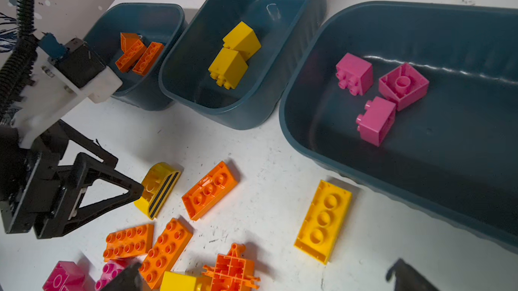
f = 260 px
Prompt: Someone wants to drag the magenta brick at (402, 85) to the yellow oblong lego at (321, 227). Do they drag it right or left in the picture?
Response: left

Prompt: To bring the small orange brick at (160, 260) to the yellow oblong lego at (321, 227), is the motion to the right or to the left in the image?
Response: right

Prompt: To get to the magenta brick at (402, 85), what vertical direction in the photo does the small orange brick at (160, 260) need to move in?
Response: up

